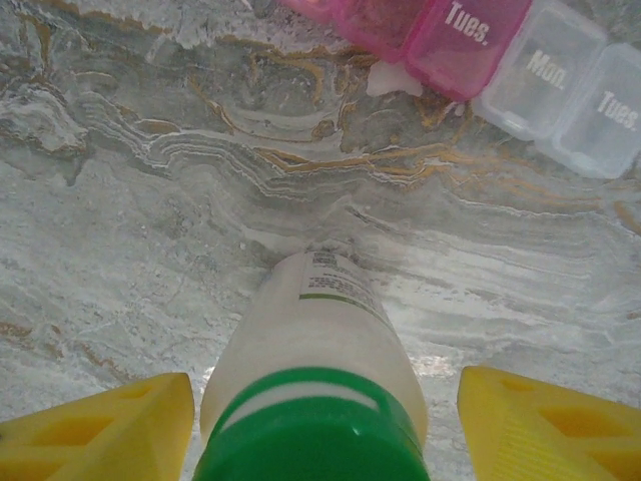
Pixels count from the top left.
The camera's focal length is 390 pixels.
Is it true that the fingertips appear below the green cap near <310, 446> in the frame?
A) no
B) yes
A
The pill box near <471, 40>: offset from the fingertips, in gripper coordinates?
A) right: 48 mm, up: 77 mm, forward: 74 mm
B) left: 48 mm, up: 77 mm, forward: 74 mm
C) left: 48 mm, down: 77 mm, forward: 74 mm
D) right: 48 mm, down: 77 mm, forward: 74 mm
A
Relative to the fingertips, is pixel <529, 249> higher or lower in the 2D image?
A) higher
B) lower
A
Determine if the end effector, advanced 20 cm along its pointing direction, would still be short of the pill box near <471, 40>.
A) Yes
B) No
B
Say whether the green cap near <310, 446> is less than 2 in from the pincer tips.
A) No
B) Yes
B
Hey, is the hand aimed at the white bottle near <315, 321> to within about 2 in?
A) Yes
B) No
A
